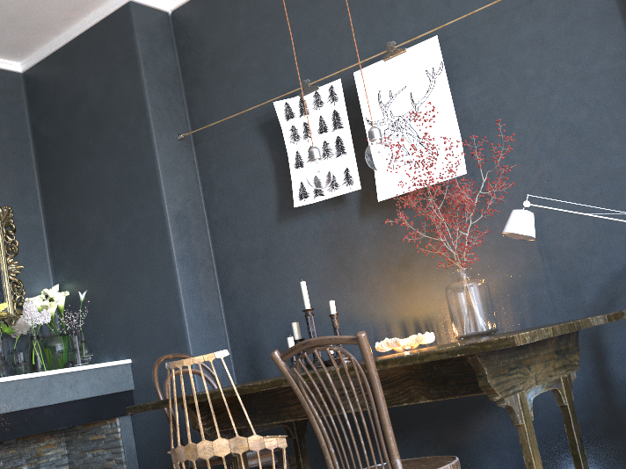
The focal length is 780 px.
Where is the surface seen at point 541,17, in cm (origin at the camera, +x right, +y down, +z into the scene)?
(95, -91, 332)

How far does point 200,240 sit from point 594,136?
2.17 meters

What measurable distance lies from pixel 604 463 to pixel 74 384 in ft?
8.51

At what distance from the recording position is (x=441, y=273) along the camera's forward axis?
11.7ft

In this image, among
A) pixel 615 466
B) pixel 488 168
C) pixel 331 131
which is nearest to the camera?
pixel 615 466

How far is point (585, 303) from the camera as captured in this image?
3.19m

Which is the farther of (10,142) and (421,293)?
(10,142)

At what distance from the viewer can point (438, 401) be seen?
140 inches

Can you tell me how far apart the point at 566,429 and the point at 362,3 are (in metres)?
2.22

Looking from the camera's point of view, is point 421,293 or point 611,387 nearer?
point 611,387

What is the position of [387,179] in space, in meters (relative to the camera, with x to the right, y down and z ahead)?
(0.34, -0.25, 3.62)

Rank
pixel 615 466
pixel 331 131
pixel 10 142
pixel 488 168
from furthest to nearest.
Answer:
pixel 10 142, pixel 331 131, pixel 488 168, pixel 615 466

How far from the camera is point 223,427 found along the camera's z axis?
3.00m

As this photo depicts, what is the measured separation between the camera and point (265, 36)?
13.8ft

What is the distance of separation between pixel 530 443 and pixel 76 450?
9.85 ft

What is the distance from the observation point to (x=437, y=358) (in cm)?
219

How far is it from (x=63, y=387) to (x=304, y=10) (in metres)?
2.32

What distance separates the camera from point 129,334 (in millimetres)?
4390

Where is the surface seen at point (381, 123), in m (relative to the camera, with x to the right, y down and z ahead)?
(0.32, -0.52, 3.66)

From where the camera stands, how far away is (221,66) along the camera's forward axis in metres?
4.40

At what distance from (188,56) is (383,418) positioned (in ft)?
10.0

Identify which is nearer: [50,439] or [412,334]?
[412,334]

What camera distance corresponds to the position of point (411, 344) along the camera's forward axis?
10.5 feet
